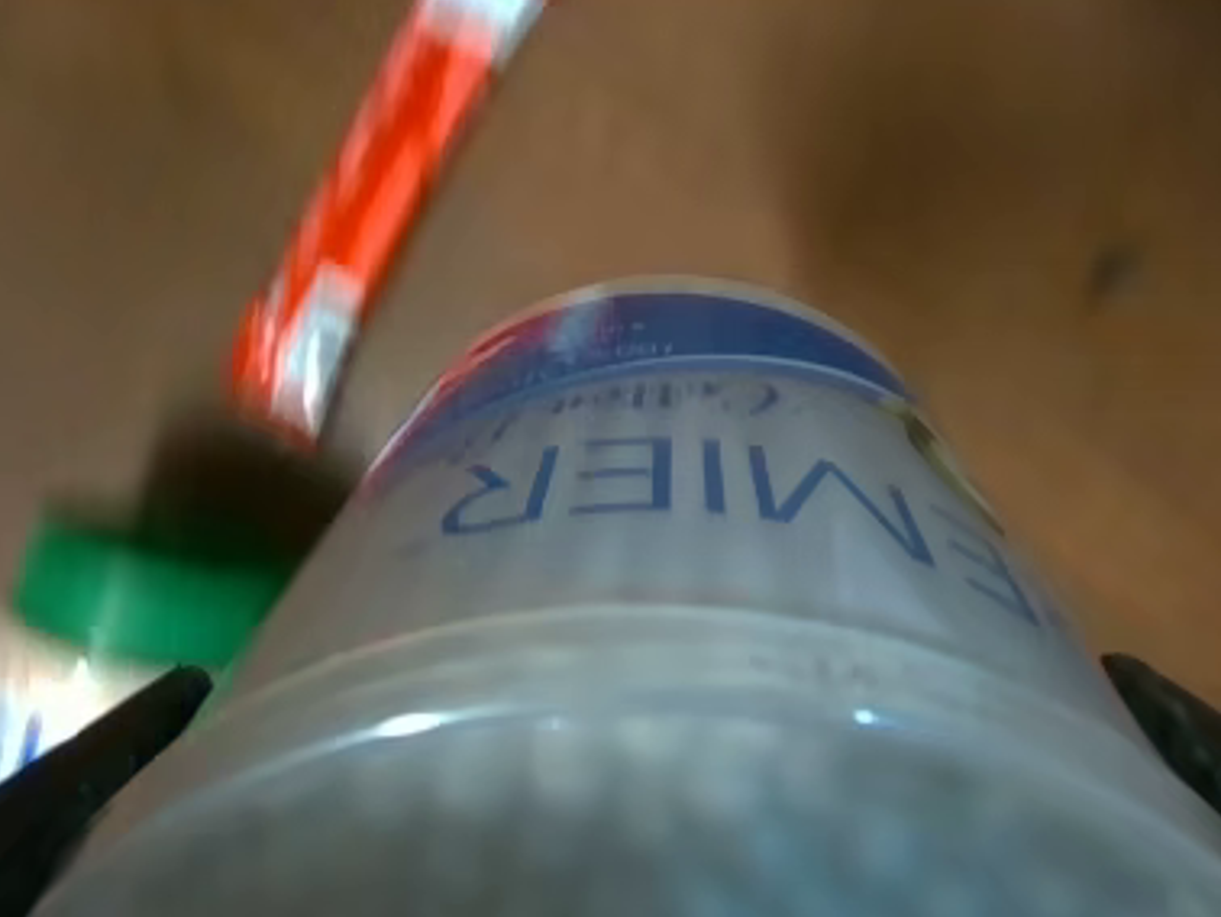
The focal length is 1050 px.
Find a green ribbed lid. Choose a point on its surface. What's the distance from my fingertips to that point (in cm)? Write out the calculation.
Where the fingertips would meet: at (634, 761), depth ≈ 9.5 cm
Green ribbed lid: at (146, 605), depth ≈ 24.0 cm
Ahead = object depth − fingertip depth = 24.0 − 9.5 = 14.5 cm
Right of the fingertips ≈ -11.2 cm
Down from the fingertips ≈ 1.8 cm
Distance = √(ahead² + right² + down²) = √(14.5² + (-11.2)² + 1.8²) = 18.4 cm
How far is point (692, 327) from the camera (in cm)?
10.9
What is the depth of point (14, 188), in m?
0.304
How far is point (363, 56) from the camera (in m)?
0.303
